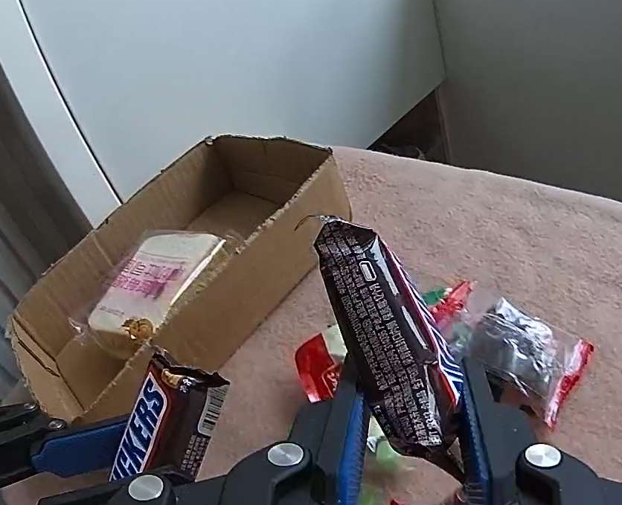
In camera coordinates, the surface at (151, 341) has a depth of 23.6 cm.
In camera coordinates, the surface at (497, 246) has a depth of 28.6 cm.
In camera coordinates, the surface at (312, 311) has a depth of 29.9 cm.
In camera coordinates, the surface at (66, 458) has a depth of 14.4 cm.
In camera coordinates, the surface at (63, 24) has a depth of 33.4 cm.
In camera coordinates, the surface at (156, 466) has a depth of 13.5 cm.
